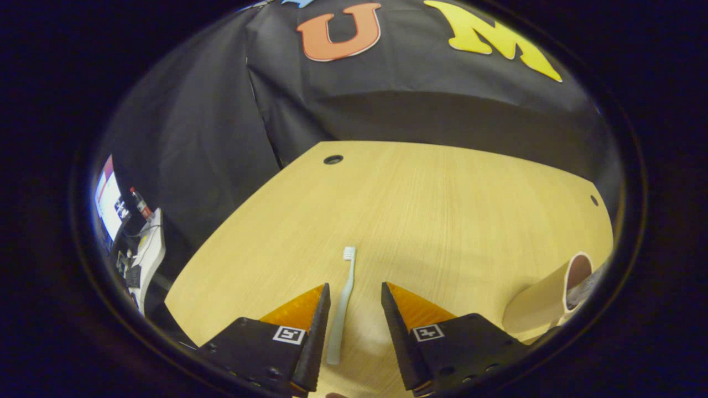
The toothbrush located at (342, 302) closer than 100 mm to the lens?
no
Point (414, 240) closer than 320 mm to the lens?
yes
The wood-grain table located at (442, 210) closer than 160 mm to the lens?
no
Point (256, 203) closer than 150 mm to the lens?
no
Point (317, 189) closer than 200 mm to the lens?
no
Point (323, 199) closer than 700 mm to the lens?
yes
